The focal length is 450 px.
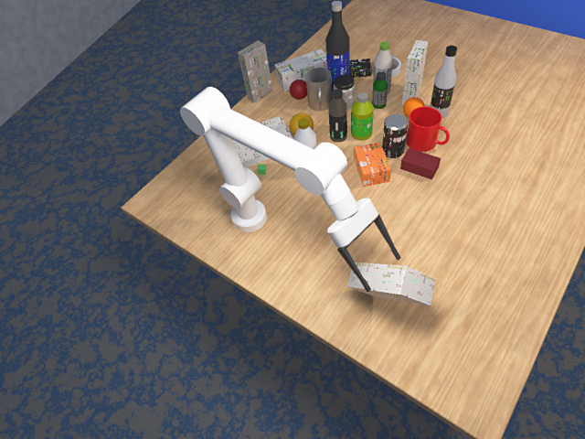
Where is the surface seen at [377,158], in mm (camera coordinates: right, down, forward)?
(242, -174, 1282)

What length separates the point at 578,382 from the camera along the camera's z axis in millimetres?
1595

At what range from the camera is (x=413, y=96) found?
143.7 centimetres

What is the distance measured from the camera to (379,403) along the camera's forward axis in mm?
1621

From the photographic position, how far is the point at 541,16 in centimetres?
162.3

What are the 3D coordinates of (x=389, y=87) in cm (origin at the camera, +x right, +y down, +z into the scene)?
(32.8, -44.5, 150.9)

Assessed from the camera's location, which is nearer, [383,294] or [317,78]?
[383,294]

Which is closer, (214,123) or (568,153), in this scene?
(214,123)

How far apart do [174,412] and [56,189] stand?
56.57 inches

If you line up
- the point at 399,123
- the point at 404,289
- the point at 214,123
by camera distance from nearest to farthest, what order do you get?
the point at 404,289, the point at 214,123, the point at 399,123

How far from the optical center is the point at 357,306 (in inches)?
42.35

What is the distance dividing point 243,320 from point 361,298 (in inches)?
35.25

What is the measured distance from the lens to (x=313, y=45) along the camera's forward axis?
1.739m

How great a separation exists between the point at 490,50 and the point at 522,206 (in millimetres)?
706

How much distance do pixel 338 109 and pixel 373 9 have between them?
0.787 meters

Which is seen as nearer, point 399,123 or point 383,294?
point 383,294

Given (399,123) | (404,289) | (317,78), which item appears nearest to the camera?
(404,289)

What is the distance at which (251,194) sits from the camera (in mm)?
1146

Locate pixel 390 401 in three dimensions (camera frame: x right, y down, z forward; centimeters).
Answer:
(35.6, 66.0, 162.1)

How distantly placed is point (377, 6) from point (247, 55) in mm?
747

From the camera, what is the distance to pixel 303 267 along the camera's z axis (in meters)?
1.156

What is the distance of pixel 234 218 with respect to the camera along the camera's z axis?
4.035ft

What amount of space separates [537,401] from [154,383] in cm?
141.4
